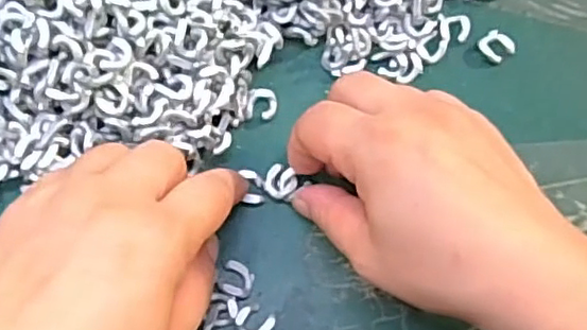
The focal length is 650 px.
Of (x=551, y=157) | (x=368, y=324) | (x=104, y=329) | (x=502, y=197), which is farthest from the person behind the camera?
(x=551, y=157)

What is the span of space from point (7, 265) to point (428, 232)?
14.0cm

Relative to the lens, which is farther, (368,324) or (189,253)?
(368,324)

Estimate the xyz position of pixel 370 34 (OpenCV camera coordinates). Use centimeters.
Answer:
(3.7, -6.3, 32.0)

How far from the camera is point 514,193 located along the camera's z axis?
23.1 cm

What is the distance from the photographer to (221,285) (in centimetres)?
27.7

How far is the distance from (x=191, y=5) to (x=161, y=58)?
0.028 meters

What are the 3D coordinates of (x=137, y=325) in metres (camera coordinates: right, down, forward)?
(-0.051, 0.052, 0.209)

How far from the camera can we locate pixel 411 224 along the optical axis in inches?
8.80

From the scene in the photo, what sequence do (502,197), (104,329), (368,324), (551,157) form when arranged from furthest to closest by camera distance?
1. (551,157)
2. (368,324)
3. (502,197)
4. (104,329)

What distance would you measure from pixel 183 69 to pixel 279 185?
0.067 m

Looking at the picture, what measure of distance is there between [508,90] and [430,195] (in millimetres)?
124

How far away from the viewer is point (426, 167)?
0.224 metres

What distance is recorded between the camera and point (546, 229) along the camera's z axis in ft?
0.735

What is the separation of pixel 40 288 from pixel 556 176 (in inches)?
9.04

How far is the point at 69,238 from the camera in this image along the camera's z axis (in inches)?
8.42

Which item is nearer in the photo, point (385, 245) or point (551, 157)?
point (385, 245)

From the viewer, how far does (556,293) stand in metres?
0.214

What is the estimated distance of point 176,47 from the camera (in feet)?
0.929

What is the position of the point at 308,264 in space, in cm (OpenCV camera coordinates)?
(0.6, 4.4, 28.9)

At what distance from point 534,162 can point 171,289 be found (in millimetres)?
184

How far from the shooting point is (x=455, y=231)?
0.218 meters

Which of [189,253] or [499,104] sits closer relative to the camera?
[189,253]
